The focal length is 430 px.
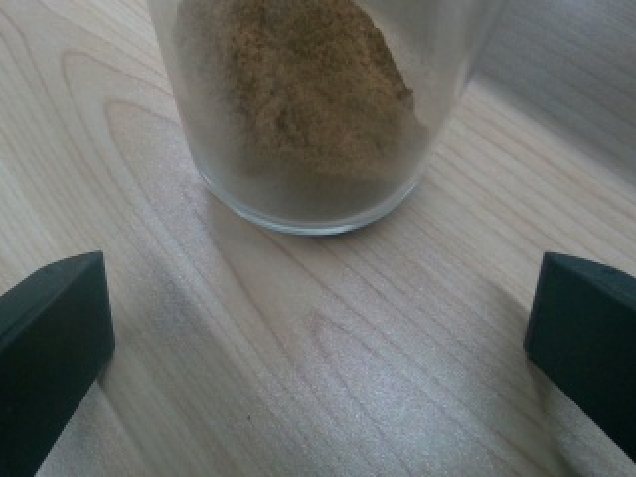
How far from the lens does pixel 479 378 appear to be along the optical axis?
74 mm

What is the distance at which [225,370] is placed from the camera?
69mm

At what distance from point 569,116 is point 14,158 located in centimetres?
12.1

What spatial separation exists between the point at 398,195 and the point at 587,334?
34mm

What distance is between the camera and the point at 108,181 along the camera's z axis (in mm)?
82

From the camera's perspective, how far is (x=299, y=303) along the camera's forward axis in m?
0.08

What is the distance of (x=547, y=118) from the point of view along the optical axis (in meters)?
0.10

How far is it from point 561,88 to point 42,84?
120mm

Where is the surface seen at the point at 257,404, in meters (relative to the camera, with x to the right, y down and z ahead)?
(-0.010, 0.026, 0.067)

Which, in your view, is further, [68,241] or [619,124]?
[619,124]

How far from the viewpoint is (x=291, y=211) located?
70 mm

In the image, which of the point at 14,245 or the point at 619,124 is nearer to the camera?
the point at 14,245

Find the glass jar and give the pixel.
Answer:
(311, 110)

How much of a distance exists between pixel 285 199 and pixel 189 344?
0.03 meters

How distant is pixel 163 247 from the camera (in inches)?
3.04

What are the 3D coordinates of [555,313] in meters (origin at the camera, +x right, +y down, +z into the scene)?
(0.033, 0.010, 0.063)

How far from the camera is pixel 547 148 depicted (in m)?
0.10
